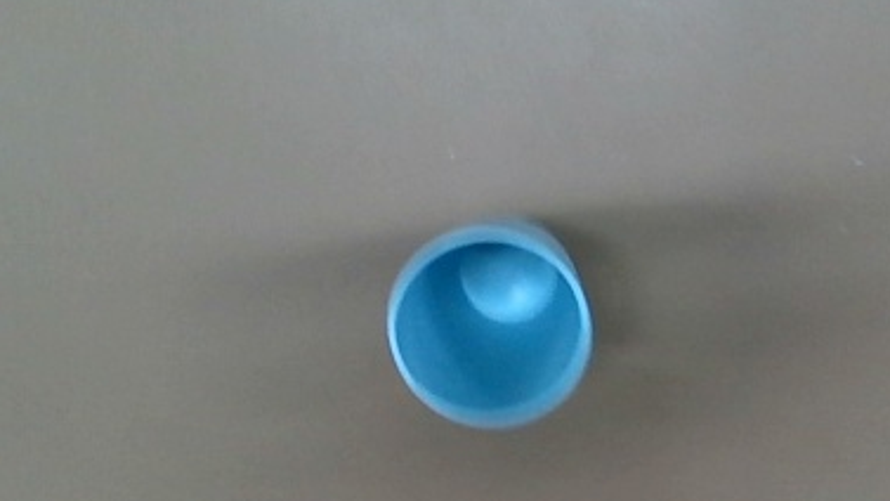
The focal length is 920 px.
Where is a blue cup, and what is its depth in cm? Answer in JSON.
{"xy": [487, 310], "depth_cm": 45.6}
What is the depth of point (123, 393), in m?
0.476
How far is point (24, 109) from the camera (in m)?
0.436
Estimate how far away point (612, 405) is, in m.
0.480
